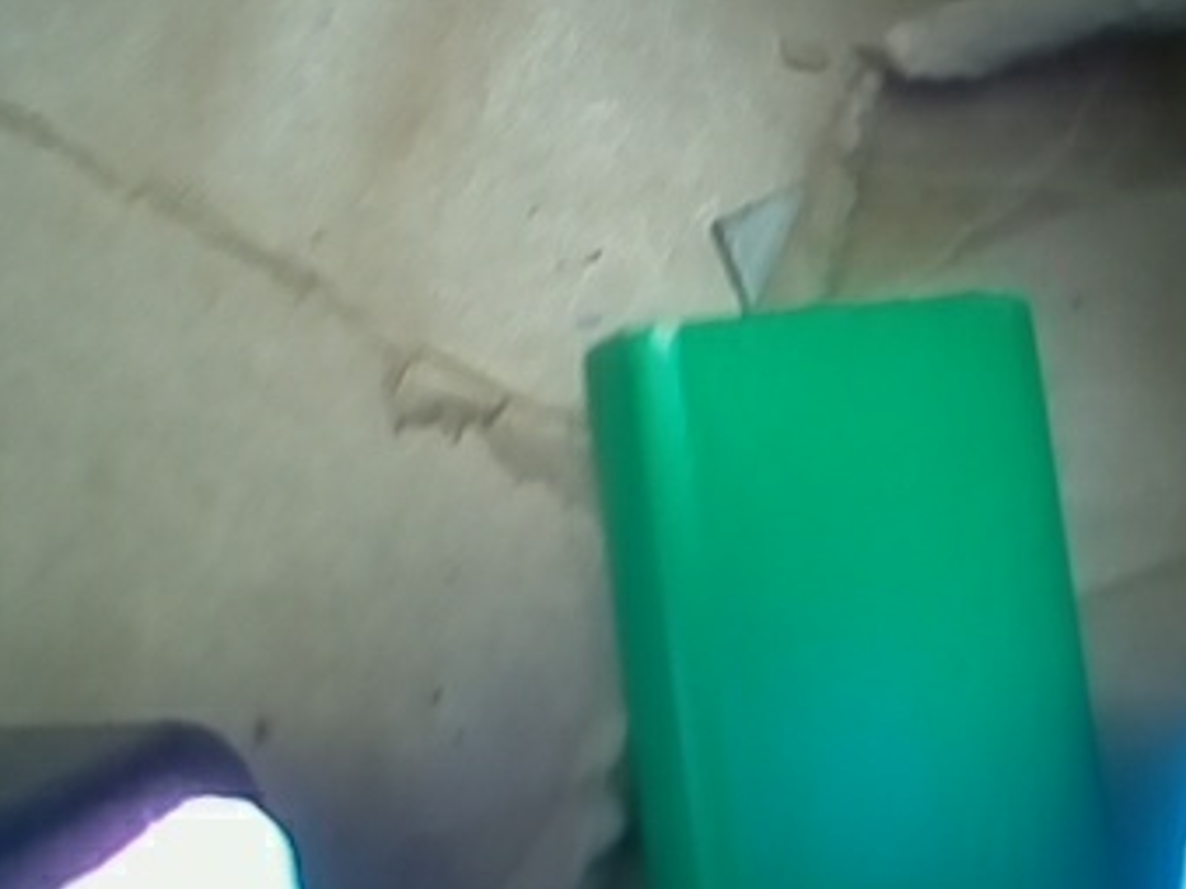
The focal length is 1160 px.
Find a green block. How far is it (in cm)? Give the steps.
Pixel: (830, 495)
Edge pixels: (641, 796), (1092, 736)
Size in pixels = √((1092 − 641)² + (796 − 736)²) = 455 px
True size ≈ 2.9 cm
Distance from the camera = focal length × true size / size in pixels = 1160 × 2.9 / 455 = 7.4 cm
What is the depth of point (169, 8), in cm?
9.3
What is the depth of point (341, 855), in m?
0.086
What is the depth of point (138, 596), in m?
0.087
